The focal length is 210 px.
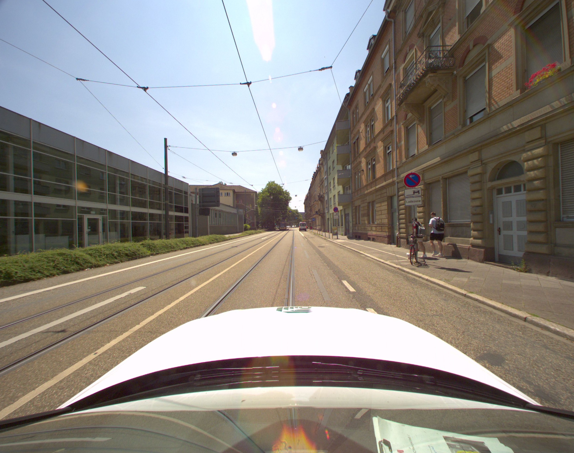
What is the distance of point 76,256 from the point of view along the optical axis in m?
8.32

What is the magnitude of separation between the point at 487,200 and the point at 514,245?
1632 millimetres

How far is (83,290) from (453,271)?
398 inches

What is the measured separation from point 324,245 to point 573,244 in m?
12.7

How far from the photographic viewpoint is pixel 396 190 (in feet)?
43.8

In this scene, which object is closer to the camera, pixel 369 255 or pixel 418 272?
pixel 418 272

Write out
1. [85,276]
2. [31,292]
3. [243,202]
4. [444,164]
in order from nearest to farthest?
[31,292] < [85,276] < [444,164] < [243,202]

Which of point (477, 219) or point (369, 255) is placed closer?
point (477, 219)

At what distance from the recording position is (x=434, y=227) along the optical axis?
918 centimetres

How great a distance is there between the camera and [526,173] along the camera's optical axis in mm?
5971

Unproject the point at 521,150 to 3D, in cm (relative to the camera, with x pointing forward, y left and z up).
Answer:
(620, -666, 212)

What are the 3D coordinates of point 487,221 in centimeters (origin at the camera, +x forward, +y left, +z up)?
(741, -679, 11)

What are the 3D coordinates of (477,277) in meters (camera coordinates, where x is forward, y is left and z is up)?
(5.72, -4.95, -1.36)

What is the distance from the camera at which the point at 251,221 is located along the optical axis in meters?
78.1

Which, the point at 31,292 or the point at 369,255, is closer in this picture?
the point at 31,292

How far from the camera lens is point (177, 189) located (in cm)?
2752

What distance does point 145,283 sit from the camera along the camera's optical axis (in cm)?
588

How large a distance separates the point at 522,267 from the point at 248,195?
250 feet

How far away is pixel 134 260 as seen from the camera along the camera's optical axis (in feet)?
34.5

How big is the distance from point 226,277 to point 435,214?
29.3 feet

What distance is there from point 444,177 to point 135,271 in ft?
42.2

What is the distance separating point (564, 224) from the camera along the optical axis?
5.26 meters

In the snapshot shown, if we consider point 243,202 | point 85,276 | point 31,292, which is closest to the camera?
point 31,292
